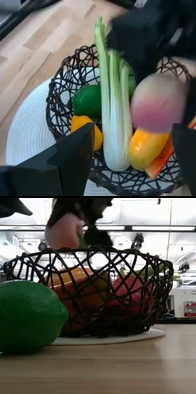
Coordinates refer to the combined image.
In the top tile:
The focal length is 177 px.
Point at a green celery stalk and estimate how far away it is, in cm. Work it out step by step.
Location: (114, 109)
Opposite edges: (101, 94), (128, 92)
Size in pixels = √((128 − 101)² + (94 − 92)²) = 27 px
Physical size ≈ 5.2 cm
Depth = focal length × physical size ÷ size in pixels = 177 × 5.2 ÷ 27 = 34.1 cm
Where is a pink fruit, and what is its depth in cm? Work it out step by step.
Location: (158, 102)
Opposite edges: (154, 132), (162, 74)
Size in pixels = √((162 − 154)² + (132 − 74)²) = 59 px
Physical size ≈ 5.8 cm
Depth = focal length × physical size ÷ size in pixels = 177 × 5.8 ÷ 59 = 17.4 cm
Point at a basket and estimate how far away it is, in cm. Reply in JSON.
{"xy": [60, 86], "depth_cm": 32.8}
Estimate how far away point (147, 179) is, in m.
0.32
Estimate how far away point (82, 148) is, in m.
0.08
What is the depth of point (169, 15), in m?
0.13
